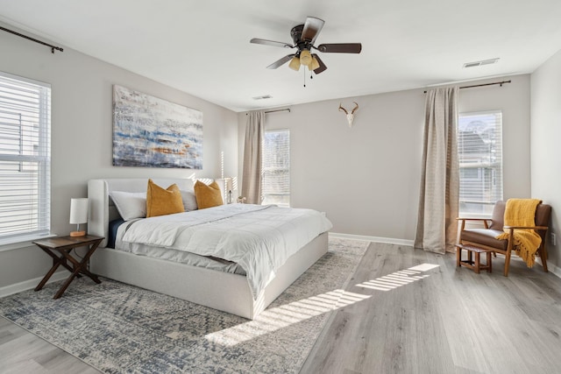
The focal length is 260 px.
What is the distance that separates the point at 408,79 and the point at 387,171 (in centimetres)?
156

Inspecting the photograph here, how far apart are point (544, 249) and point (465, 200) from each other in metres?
1.19

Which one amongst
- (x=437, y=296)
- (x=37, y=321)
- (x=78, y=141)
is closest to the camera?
(x=37, y=321)

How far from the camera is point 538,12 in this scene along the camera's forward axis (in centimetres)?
242

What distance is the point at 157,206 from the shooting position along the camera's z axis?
3.24 metres

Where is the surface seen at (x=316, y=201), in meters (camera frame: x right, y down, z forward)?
(0.75, 0.31, 5.36)

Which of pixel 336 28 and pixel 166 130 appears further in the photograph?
pixel 166 130

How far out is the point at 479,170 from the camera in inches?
163

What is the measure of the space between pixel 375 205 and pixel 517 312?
2682 mm

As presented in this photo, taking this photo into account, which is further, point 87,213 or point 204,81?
point 204,81

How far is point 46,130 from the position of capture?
2.88 metres

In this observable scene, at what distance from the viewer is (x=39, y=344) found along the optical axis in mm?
1851

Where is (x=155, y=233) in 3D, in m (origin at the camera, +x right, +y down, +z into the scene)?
(-1.27, 0.47, 2.64)

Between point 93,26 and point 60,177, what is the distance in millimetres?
1686

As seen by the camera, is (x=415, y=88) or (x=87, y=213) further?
(x=415, y=88)

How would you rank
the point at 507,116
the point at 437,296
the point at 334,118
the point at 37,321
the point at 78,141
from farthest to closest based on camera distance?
1. the point at 334,118
2. the point at 507,116
3. the point at 78,141
4. the point at 437,296
5. the point at 37,321

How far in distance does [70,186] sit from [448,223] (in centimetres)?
536

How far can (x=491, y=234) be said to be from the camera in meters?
3.30

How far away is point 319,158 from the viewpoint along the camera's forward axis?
5305 millimetres

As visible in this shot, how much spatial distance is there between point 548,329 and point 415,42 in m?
2.98

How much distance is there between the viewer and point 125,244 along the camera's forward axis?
114 inches

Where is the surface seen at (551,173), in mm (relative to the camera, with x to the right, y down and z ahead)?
(3432, -166, 3279)

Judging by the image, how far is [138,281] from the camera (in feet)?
9.11
